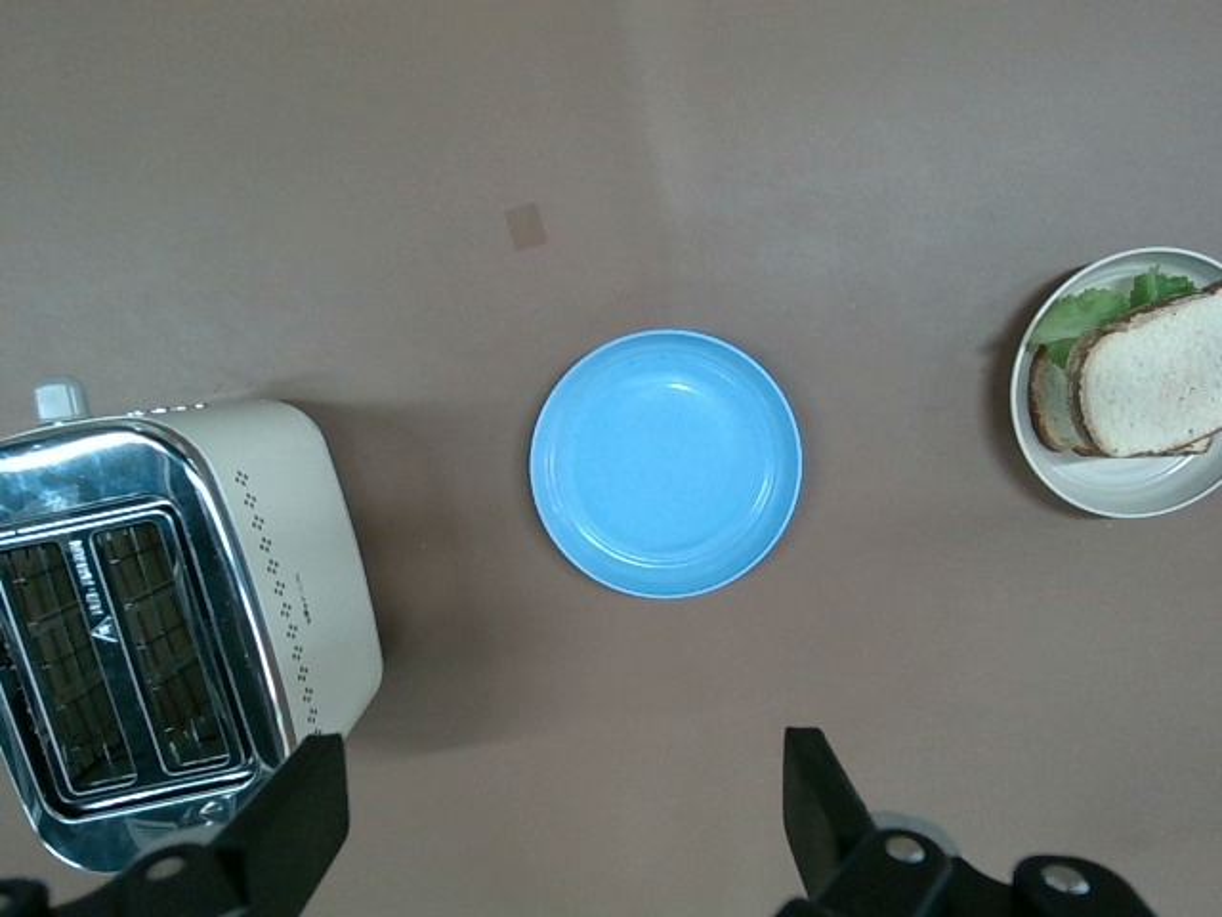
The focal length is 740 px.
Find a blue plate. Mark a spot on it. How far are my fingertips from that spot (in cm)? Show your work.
Where the fingertips would meet: at (570, 746), depth ~ 16.4 cm
Blue plate: at (665, 467), depth ~ 55.7 cm
Ahead = object depth - fingertip depth = 55.7 - 16.4 = 39.3 cm
Right of the fingertips ~ 4.6 cm
Down from the fingertips ~ -6.2 cm
Straight-line distance = sqrt(ahead**2 + right**2 + down**2) = sqrt(39.3**2 + 4.6**2 + (-6.2)**2) = 40.1 cm
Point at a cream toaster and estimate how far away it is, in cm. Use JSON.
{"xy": [287, 575], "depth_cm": 43.0}
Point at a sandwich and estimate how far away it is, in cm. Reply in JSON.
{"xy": [1158, 373], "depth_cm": 51.6}
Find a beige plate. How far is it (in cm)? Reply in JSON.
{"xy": [1125, 501], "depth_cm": 56.2}
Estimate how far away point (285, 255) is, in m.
0.535
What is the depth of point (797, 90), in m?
0.527
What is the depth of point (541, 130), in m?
0.527
